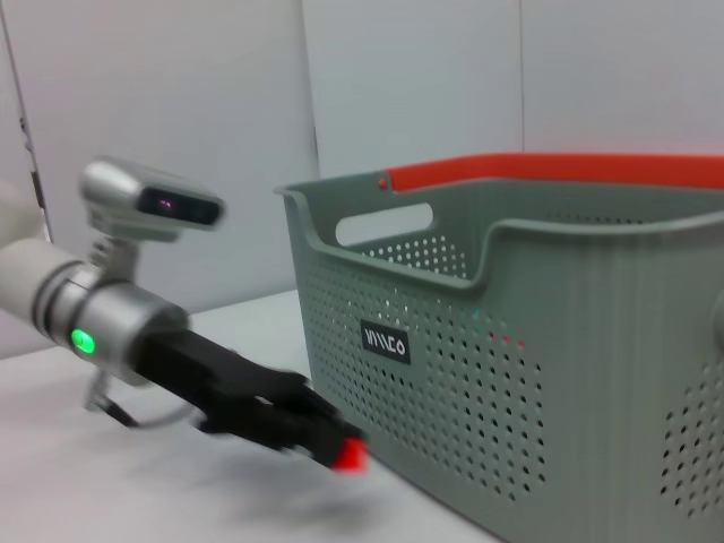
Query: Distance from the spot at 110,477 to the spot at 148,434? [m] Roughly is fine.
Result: 0.07
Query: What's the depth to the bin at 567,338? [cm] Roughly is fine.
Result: 33
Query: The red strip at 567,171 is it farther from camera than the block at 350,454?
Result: Yes
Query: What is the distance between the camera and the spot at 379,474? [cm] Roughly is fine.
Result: 50
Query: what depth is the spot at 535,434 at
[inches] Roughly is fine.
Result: 14
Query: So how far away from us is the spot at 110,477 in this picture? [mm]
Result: 538
